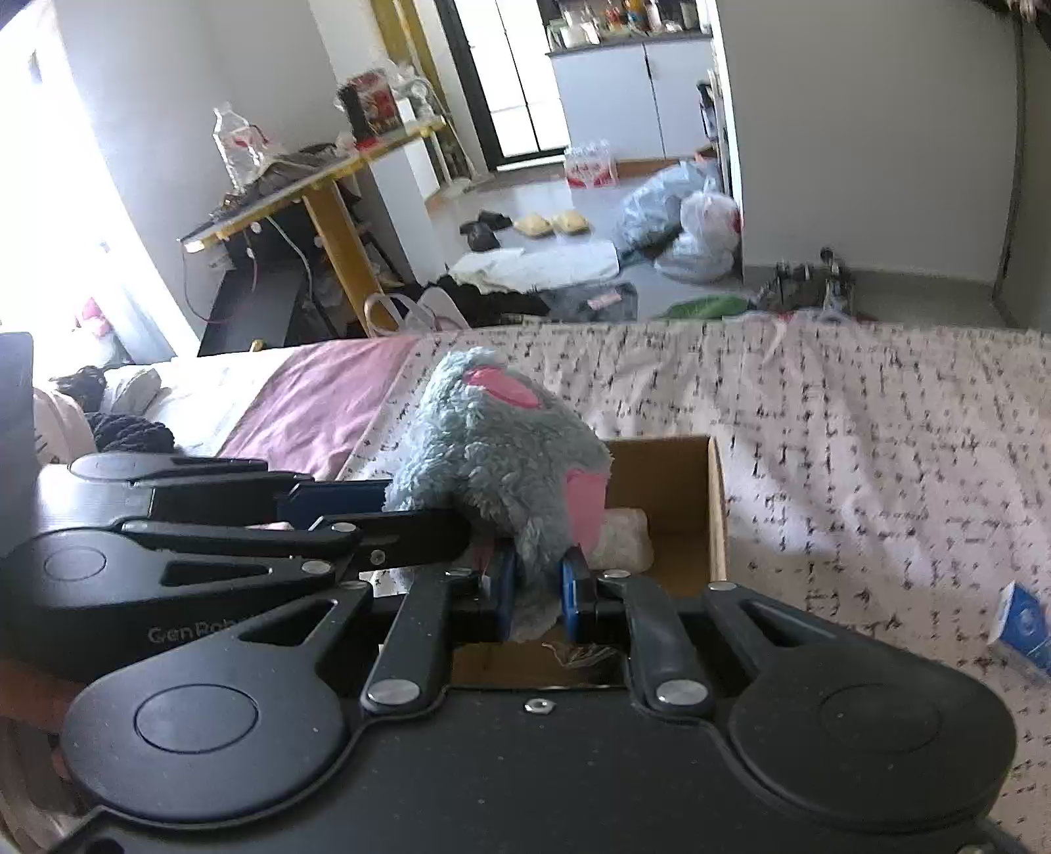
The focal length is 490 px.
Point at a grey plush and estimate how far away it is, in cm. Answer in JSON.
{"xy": [487, 458], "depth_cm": 13.6}
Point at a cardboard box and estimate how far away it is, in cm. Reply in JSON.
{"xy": [673, 478], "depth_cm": 30.9}
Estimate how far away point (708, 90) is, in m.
1.252
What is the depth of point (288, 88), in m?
1.189
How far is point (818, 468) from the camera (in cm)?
35.7
